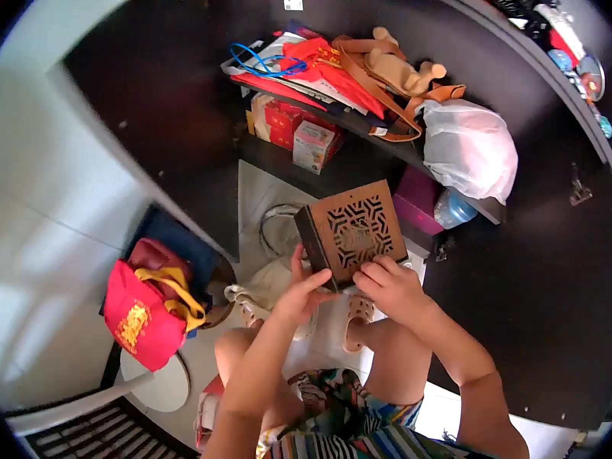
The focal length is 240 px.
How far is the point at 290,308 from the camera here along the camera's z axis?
32.8cm

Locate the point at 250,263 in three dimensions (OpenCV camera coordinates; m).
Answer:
(-0.198, 0.122, 0.825)

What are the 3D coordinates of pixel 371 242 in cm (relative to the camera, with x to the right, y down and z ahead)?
(10.0, 2.0, 35.0)

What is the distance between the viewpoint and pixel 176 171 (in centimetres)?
118.2

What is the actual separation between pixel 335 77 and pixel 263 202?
21.78 inches

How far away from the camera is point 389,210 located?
0.350 meters

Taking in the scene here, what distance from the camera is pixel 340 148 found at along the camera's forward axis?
89.3cm

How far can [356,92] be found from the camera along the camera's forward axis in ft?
1.507

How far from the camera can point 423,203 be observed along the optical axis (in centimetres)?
77.5

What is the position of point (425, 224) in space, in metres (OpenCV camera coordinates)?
(0.467, -0.021, 0.842)

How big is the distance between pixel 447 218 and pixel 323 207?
0.615 m

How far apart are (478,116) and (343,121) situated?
1.033ft

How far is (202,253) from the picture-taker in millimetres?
537

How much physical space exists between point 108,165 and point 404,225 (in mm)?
1056

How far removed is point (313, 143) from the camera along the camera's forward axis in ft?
2.407

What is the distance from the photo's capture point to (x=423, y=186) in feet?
2.511

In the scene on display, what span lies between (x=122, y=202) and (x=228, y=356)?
1.805 feet
